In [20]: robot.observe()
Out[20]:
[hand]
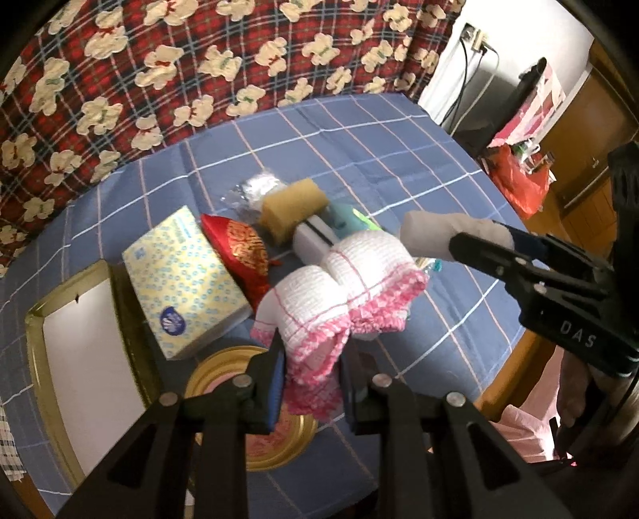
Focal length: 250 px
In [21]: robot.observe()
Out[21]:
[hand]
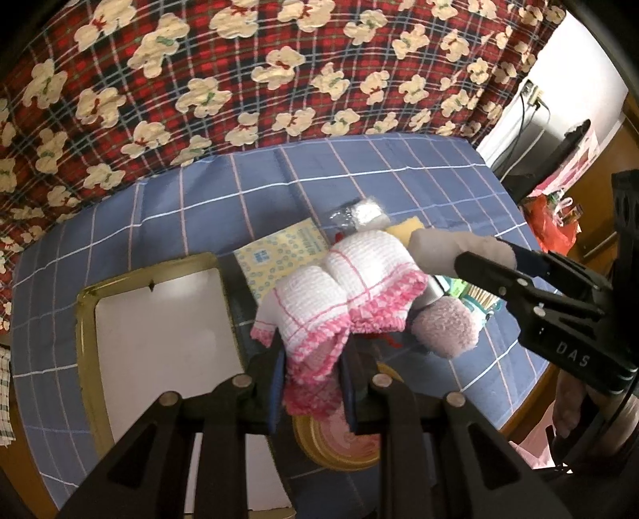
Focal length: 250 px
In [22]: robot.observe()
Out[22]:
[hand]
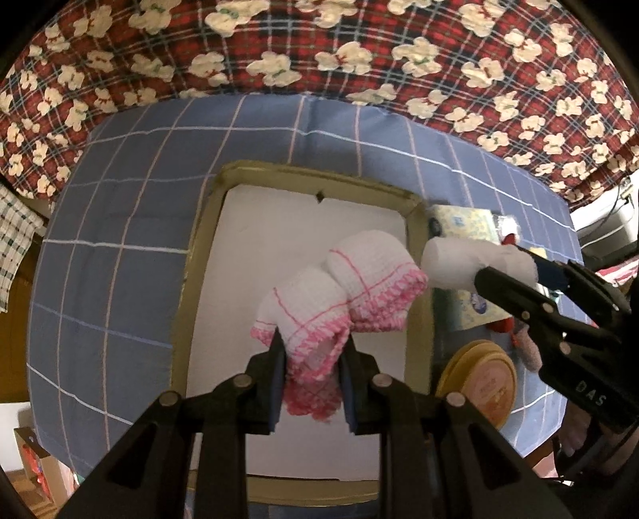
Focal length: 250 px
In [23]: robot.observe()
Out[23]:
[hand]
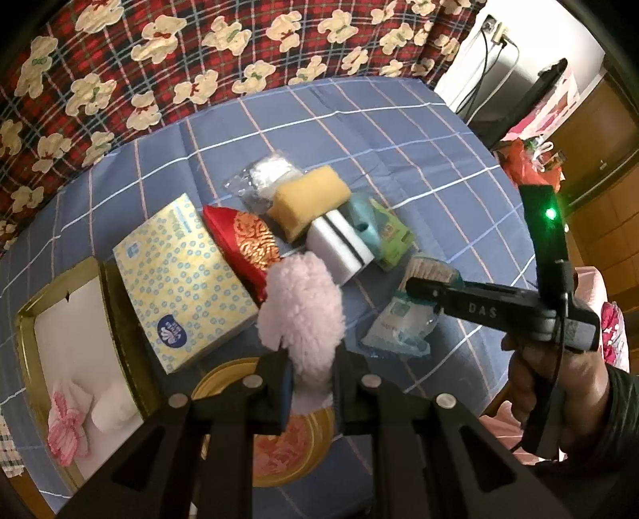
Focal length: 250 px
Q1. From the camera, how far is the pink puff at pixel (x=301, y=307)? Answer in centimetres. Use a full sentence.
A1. Looking through the camera, the pink puff at pixel (x=301, y=307) is about 10.2 centimeters away.

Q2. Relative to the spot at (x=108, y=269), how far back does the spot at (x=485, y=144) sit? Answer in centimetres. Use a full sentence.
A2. The additional distance from the camera to the spot at (x=485, y=144), beyond the spot at (x=108, y=269), is 47.4 centimeters.

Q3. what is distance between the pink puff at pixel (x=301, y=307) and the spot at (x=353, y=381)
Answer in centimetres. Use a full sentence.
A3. The spot at (x=353, y=381) lies at a distance from the pink puff at pixel (x=301, y=307) of about 3.8 centimeters.

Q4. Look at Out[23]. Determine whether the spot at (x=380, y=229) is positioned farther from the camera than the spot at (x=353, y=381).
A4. yes

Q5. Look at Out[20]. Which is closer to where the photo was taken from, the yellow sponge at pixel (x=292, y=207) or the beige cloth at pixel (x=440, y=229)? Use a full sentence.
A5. Comparing the yellow sponge at pixel (x=292, y=207) and the beige cloth at pixel (x=440, y=229), the smaller distance from the camera belongs to the beige cloth.

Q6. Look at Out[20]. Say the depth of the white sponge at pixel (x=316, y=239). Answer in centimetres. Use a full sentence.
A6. In camera coordinates, the white sponge at pixel (x=316, y=239) has a depth of 23.0 centimeters.

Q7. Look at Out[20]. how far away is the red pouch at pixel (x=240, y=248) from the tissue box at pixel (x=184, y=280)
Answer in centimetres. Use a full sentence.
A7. From the tissue box at pixel (x=184, y=280) to the red pouch at pixel (x=240, y=248) it is 6.0 centimeters.

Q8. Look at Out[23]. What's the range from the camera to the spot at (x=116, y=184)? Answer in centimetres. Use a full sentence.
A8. Looking through the camera, the spot at (x=116, y=184) is about 24.0 centimeters away.

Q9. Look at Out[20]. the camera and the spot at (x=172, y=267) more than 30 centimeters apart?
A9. no

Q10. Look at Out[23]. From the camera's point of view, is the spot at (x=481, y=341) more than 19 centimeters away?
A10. yes

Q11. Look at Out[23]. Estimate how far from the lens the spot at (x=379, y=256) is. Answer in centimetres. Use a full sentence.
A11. The z-distance from the camera to the spot at (x=379, y=256) is 21.0 centimeters.

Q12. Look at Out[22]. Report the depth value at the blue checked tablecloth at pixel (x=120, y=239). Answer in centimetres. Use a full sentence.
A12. The depth of the blue checked tablecloth at pixel (x=120, y=239) is 20.8 centimeters.

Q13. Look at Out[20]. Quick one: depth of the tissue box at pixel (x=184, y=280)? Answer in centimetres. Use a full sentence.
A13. Seen from the camera, the tissue box at pixel (x=184, y=280) lies at a depth of 19.7 centimeters.

